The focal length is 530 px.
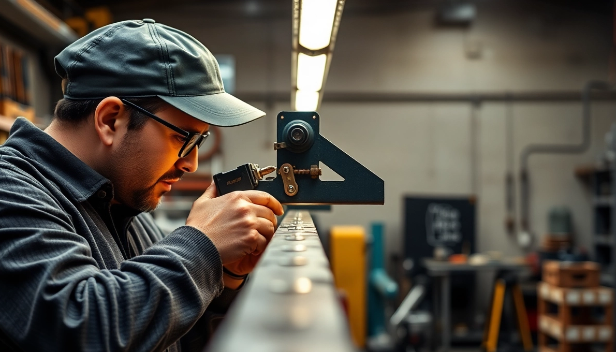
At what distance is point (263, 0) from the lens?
19.7 feet

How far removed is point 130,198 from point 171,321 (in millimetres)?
356

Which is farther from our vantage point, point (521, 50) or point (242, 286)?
point (521, 50)

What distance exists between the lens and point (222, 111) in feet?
3.22

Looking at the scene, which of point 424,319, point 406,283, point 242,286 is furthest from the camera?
point 406,283

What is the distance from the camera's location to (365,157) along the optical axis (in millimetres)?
5902

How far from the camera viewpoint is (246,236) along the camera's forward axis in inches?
33.2

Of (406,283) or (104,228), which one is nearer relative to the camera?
(104,228)

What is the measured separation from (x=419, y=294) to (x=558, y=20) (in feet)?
11.7

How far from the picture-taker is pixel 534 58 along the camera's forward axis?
5.99 metres

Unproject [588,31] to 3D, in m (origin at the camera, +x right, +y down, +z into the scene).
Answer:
(3.18, -1.64, 5.99)

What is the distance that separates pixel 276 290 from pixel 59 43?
5135 mm

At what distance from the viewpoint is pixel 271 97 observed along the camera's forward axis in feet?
19.4

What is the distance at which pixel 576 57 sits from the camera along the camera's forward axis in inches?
236

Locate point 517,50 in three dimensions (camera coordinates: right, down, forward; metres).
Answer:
(2.38, -1.42, 6.00)

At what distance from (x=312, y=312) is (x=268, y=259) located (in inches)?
7.9

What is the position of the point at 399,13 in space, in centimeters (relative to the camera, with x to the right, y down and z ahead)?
(104, -185, 599)

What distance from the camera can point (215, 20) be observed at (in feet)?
19.4

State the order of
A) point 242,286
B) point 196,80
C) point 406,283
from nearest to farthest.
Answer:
1. point 196,80
2. point 242,286
3. point 406,283

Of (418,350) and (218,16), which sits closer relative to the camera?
(418,350)

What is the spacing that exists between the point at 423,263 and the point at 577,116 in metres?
2.51

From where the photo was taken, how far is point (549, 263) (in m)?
4.11

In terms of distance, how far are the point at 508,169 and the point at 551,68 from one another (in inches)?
49.3
